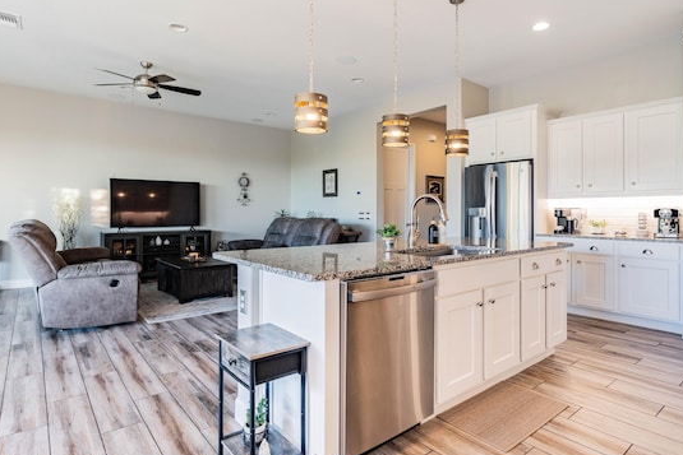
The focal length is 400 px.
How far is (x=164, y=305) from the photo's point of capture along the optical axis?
505 centimetres

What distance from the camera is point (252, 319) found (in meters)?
2.25

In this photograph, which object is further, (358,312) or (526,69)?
(526,69)

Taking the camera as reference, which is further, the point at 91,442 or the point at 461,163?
the point at 461,163

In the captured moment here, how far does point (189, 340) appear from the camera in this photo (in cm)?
374

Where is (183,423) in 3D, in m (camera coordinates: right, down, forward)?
(-0.88, 1.10, 2.31)

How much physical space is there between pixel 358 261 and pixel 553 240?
3460 mm

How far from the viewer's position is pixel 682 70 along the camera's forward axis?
3905mm

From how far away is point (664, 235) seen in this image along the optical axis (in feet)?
12.7

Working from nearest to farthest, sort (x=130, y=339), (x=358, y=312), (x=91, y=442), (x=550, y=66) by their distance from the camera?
(x=358, y=312) < (x=91, y=442) < (x=130, y=339) < (x=550, y=66)

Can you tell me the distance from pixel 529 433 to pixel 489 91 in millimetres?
4940

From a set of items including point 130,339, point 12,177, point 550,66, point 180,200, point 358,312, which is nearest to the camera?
point 358,312

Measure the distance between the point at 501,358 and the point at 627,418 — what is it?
2.40 feet

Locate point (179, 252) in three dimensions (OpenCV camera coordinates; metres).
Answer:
(-2.93, 0.46, 7.40)

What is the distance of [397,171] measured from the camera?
723 centimetres

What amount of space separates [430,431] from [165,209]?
650cm

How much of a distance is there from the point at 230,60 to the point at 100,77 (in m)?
2.09

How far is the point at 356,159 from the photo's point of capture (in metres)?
7.22

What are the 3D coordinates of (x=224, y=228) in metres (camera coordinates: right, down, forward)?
(-2.35, 0.02, 8.14)

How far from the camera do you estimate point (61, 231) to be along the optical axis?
21.5ft

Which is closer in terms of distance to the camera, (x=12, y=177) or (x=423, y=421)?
(x=423, y=421)

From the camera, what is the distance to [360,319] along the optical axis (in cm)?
182

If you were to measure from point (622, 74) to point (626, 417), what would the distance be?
3927mm
